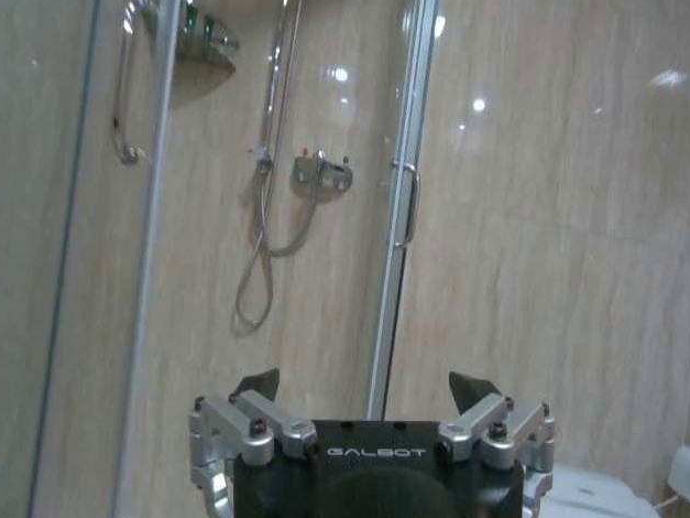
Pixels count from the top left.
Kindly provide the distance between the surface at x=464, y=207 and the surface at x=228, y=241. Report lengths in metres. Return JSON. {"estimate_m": 0.85}
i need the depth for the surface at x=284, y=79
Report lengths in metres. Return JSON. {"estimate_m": 1.30}
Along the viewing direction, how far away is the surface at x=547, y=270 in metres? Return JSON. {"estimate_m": 1.29}
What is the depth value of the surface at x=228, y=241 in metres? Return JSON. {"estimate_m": 1.28}
